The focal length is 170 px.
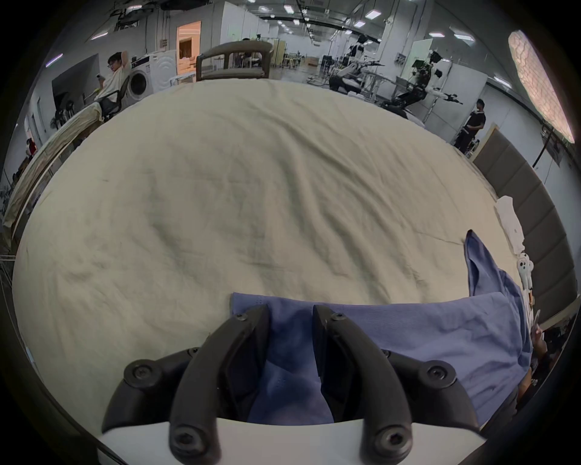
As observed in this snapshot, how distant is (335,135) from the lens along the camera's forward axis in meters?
0.265

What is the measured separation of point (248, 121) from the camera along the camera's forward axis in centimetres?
25.1

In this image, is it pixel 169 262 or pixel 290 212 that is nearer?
pixel 169 262

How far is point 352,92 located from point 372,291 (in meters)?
3.534

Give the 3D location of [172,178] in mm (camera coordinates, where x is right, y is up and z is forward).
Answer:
(-135, 62, 160)

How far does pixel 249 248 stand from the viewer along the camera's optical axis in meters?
0.131

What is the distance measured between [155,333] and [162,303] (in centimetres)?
2.4

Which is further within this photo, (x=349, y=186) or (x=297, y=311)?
(x=349, y=186)

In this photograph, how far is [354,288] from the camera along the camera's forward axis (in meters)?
0.128

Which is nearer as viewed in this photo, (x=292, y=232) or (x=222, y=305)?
(x=222, y=305)

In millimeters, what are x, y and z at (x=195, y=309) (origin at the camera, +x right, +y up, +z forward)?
(-66, -53, 100)

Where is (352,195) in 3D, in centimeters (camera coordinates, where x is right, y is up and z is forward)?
(7.0, 4.2, 18.3)

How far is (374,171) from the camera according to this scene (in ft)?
0.723

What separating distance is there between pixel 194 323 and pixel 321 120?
14.72 inches

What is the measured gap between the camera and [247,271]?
0.121 meters

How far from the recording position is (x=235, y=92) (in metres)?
0.374

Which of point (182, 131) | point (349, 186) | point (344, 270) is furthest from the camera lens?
point (182, 131)

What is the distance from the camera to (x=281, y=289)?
11.9 centimetres

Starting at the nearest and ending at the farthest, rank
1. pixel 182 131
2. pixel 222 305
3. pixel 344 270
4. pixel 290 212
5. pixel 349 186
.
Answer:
pixel 222 305 → pixel 344 270 → pixel 290 212 → pixel 349 186 → pixel 182 131

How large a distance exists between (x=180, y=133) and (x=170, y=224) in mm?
194

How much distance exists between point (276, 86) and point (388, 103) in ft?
7.776

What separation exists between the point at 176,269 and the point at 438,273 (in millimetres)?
260

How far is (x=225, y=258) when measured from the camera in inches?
4.86
